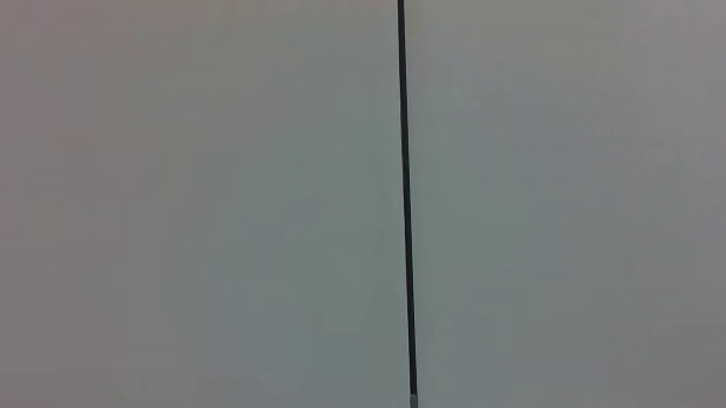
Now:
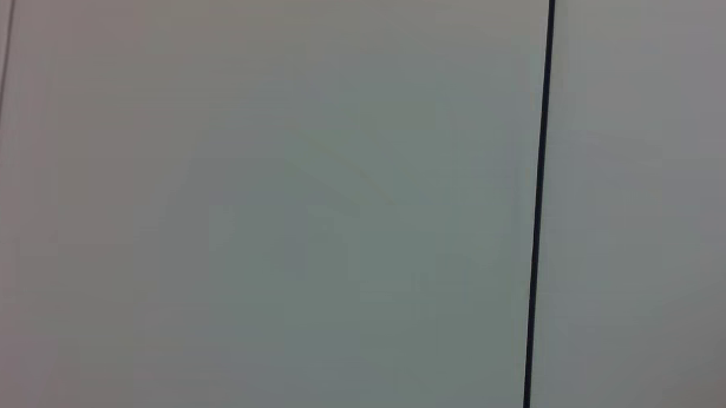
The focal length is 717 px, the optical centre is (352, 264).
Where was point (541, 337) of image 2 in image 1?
[421, 318]
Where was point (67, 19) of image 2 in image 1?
out of view
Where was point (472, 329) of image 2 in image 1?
[351, 318]
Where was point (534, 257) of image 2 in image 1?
[406, 236]
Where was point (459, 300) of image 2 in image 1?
[334, 288]
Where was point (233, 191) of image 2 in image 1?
[77, 196]
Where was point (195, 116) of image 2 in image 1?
[26, 116]
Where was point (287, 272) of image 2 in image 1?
[147, 279]
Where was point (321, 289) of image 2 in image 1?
[187, 293]
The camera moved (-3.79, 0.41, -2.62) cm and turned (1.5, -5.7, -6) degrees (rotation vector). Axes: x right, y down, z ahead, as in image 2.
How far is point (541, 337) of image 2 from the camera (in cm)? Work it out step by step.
Same point in image 1: (421, 318)
Lens distortion: small
Corrected for the turn = (421, 318) rotated by (-1.5, 5.7, 6) degrees = (487, 349)
Disparity in x = 487 − 541 = -54 px
Pixels from centre = 487 − 352 = 135 px
Depth = (focal length × move right − pixels from centre × move ahead) / disparity = (717 × (-3.79) − 135 × (-2.62)) / (-54) = (-2717.43 − (-353.7)) / (-54) = -2363.73 / (-54) = 43.8 cm
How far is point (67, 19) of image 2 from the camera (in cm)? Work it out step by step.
Same point in image 1: out of view, so can't triangulate
Estimated depth ≈ 51.4 cm
